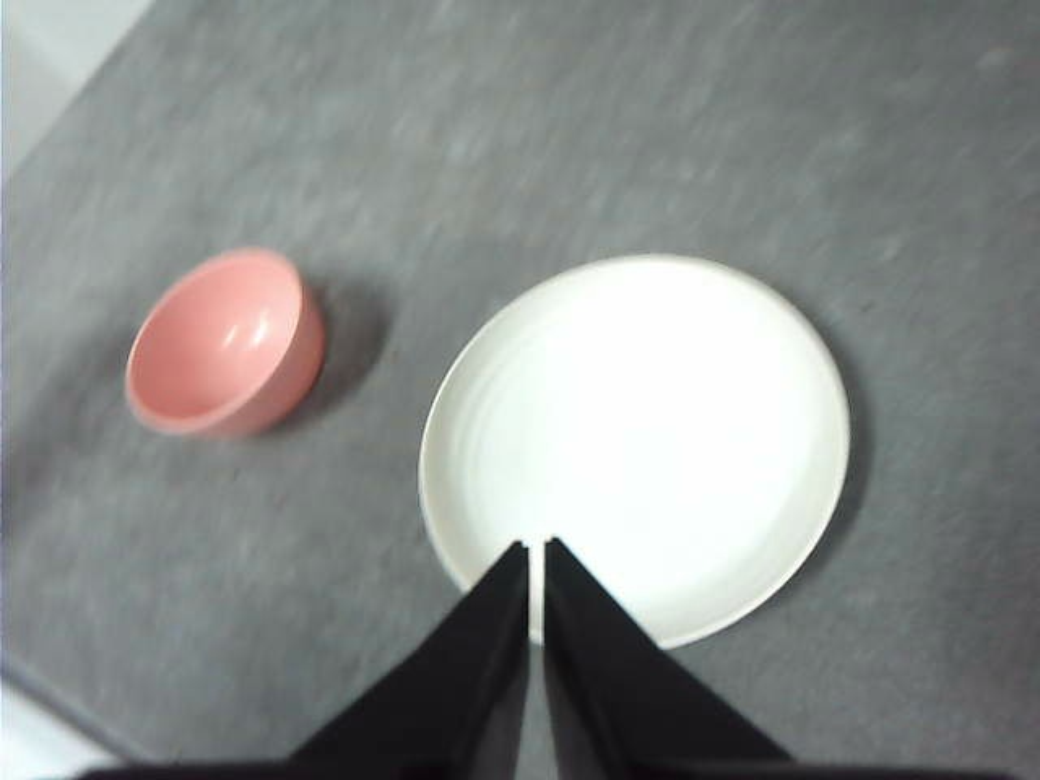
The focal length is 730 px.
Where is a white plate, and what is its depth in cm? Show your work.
Pixel: (647, 413)
Edge pixels: (443, 382), (838, 498)
Size in the image = √((838 - 443)² + (498 - 382)²) = 412 px
Real size ≈ 20.0 cm
Depth = focal length · real size / size in the image = 730 · 20.0 / 412 = 35.4 cm
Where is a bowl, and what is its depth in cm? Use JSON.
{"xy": [229, 348], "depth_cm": 48.2}
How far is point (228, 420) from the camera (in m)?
0.404
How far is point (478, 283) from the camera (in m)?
0.452
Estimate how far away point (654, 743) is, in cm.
6.9
